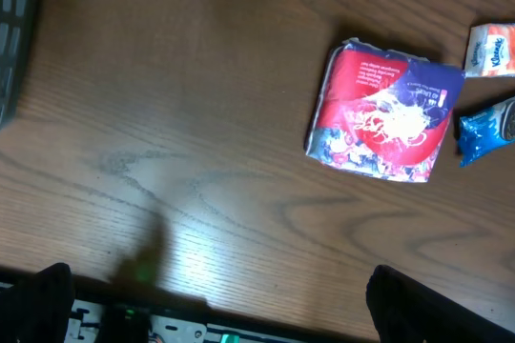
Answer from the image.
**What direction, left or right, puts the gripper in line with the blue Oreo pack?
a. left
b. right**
b

